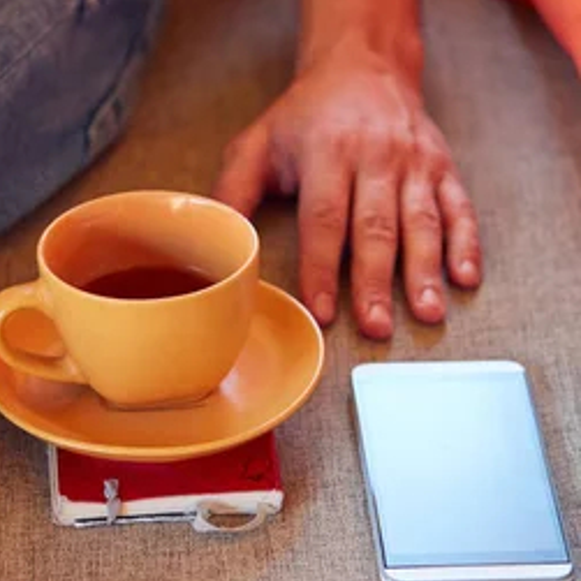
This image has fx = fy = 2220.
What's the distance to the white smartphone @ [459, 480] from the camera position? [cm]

About 89.6 cm.

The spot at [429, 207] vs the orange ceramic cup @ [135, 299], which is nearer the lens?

The orange ceramic cup @ [135, 299] is closer to the camera.

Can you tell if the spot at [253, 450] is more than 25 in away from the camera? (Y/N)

Y

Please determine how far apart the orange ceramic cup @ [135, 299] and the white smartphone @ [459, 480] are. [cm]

Around 15.1 cm.

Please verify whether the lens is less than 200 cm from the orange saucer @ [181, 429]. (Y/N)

Y

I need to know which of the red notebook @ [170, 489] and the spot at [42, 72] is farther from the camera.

It's the spot at [42, 72].

